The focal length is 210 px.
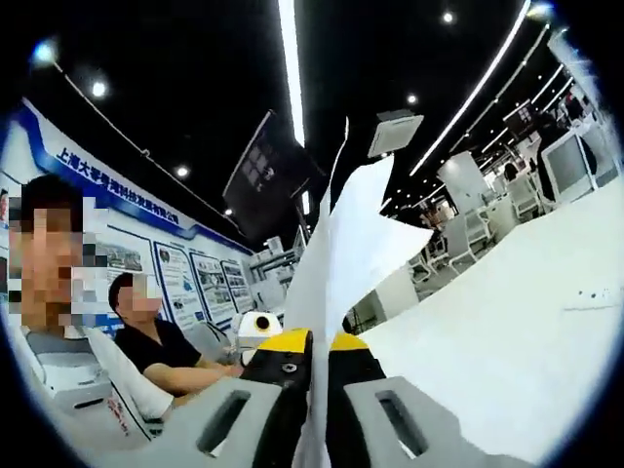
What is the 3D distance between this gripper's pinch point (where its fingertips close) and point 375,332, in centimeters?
43.1

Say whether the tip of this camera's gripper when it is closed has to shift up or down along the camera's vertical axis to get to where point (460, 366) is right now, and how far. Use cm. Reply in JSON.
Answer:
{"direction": "down", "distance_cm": 11.9}

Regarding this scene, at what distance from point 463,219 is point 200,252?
11.530 ft

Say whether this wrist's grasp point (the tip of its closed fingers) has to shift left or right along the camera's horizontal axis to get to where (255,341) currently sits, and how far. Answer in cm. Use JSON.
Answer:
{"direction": "left", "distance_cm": 10.1}

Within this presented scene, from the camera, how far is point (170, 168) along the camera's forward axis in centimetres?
218.9

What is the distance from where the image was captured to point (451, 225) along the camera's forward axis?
6.323 feet

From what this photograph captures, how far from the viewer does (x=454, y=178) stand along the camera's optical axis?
475.5cm

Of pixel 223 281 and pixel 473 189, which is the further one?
pixel 473 189

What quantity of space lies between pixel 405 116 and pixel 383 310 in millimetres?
2760

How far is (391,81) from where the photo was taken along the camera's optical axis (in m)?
2.230

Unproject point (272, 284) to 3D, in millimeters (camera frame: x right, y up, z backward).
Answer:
(-948, -1128, -4752)

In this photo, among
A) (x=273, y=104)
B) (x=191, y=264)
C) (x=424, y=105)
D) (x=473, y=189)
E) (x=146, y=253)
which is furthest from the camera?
(x=473, y=189)

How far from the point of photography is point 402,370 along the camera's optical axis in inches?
9.96

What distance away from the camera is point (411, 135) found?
9.769ft

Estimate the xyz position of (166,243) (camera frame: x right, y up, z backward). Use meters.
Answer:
(-1.735, -0.075, -1.996)

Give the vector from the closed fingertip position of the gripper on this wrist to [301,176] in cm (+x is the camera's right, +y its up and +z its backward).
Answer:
(-5.0, 27.7, -60.8)

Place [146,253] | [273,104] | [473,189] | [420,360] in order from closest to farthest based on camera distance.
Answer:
[420,360], [146,253], [273,104], [473,189]

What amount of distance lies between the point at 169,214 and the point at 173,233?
28.4cm

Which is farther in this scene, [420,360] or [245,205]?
[245,205]

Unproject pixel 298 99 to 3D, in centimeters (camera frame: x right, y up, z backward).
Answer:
(-13.5, 138.1, -173.6)

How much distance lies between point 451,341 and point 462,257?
189.2 centimetres

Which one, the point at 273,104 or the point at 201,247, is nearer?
the point at 273,104

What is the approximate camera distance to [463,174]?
15.245 feet

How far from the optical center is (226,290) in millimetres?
3265

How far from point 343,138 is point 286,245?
3.503 meters

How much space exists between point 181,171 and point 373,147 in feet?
9.529

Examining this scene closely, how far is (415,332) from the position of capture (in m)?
0.363
